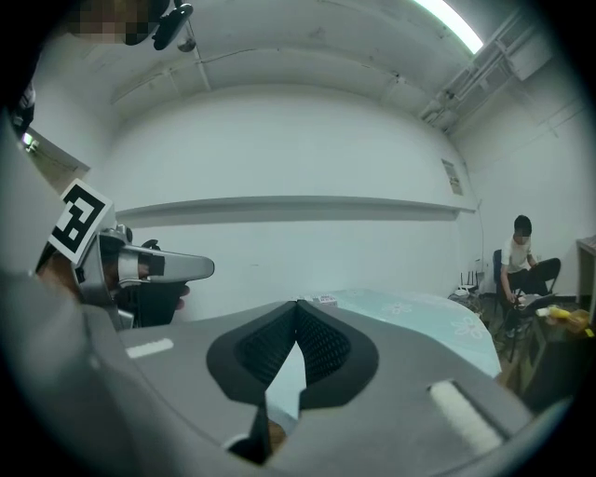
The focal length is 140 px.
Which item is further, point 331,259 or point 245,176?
point 331,259

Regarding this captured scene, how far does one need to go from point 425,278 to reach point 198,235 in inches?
90.09

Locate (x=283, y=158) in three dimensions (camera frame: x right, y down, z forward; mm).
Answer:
(-123, -622, 1052)

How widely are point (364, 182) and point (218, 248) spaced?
1351mm

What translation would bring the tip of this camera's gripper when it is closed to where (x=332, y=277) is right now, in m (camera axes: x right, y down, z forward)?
(0.287, 0.289, 1.002)

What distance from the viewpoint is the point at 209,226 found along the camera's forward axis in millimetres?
1071

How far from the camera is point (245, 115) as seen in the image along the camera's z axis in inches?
41.74

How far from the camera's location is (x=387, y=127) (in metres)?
1.264

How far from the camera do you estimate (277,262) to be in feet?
3.570

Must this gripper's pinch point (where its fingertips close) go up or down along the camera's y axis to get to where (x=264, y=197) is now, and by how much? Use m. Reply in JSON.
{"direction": "up", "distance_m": 0.338}

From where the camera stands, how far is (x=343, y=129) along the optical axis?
3.833ft

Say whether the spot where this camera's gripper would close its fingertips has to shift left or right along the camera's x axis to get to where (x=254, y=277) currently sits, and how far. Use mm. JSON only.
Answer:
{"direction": "left", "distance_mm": 340}

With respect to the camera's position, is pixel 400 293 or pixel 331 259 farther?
pixel 331 259

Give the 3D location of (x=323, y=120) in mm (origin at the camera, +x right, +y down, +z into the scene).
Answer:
(247, -1145, 1159)

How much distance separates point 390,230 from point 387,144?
0.936 meters

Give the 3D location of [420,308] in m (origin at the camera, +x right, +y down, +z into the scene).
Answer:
(0.589, 0.355, 0.507)

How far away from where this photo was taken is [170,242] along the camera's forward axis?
100.9cm

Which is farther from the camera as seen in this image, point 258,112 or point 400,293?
point 258,112

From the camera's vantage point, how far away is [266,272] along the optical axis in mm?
1068

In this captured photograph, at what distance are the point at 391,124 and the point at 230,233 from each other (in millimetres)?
2204

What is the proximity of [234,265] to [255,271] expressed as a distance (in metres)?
0.182

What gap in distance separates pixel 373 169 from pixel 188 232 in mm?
1760

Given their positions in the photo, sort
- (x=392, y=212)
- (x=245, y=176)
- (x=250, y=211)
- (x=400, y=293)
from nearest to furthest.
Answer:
(x=400, y=293) → (x=245, y=176) → (x=250, y=211) → (x=392, y=212)

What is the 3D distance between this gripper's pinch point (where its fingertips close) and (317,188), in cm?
103.9

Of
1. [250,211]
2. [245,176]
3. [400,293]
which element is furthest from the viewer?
[250,211]

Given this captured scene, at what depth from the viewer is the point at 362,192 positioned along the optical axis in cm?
108.7

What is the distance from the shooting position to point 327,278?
1.103 metres
